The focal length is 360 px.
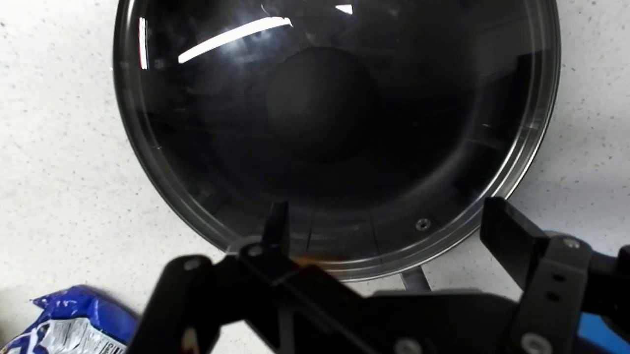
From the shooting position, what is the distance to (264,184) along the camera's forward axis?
30.2 cm

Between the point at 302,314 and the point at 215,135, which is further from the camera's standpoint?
the point at 215,135

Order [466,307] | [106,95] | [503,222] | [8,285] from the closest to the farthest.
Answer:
[466,307]
[503,222]
[106,95]
[8,285]

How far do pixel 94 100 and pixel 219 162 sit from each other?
0.125m

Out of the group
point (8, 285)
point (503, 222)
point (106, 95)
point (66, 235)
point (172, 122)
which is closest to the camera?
point (503, 222)

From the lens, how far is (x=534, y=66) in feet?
0.768

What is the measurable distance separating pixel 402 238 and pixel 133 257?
10.40 inches

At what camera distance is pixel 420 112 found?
27.8 cm

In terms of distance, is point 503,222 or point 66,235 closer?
point 503,222

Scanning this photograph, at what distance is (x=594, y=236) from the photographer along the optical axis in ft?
1.039

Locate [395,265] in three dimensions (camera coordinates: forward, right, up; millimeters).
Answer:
(271, 59, -70)

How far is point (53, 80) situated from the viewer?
30.4 cm

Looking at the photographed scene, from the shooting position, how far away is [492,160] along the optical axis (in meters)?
0.257

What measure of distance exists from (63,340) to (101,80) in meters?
0.258

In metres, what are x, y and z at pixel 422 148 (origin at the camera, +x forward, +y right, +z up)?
(0.287, 0.083, 0.020)

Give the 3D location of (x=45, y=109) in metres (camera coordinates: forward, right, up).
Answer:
(0.314, -0.239, 0.055)

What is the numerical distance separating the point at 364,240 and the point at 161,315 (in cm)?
22.3

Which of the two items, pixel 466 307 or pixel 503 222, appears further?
pixel 503 222

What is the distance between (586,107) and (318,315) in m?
0.304

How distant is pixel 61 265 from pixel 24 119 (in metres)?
0.150

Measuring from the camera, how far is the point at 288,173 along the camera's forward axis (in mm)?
303

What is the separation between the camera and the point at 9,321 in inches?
15.63

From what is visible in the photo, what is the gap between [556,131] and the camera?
0.292 meters
